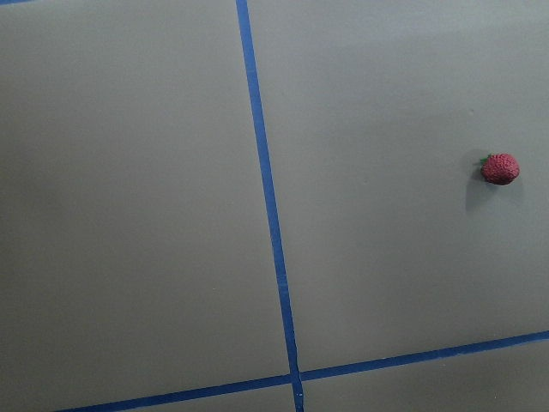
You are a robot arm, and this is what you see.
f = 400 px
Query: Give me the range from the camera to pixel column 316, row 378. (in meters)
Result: around 0.402m
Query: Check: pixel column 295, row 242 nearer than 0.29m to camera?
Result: no
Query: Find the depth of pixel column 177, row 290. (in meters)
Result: around 0.387m
